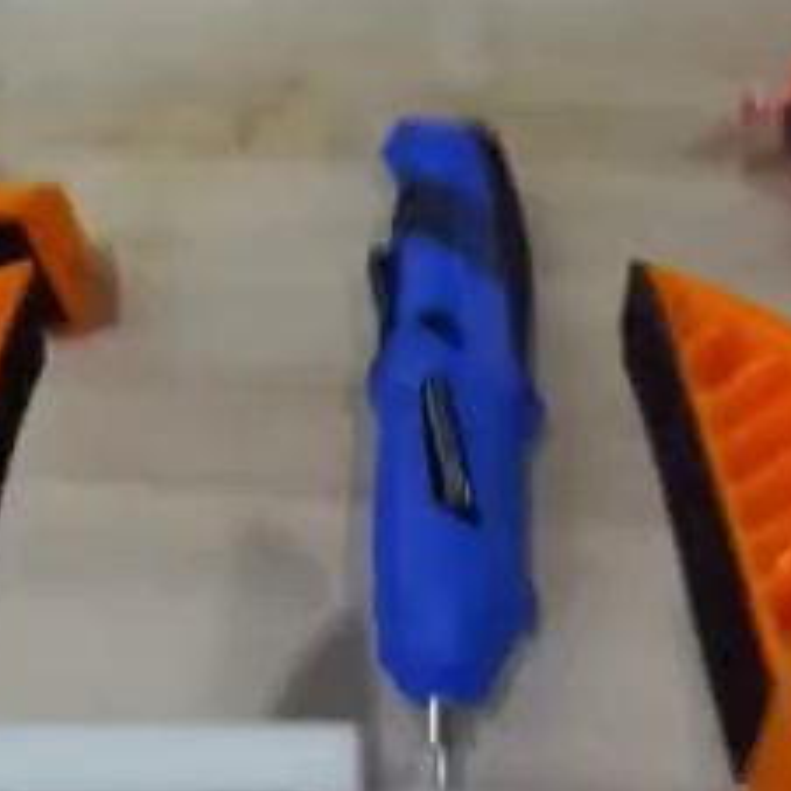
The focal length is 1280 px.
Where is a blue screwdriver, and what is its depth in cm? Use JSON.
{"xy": [453, 267], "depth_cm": 42.4}
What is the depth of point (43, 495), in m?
0.43
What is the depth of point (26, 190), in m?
0.40
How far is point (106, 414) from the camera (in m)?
0.45
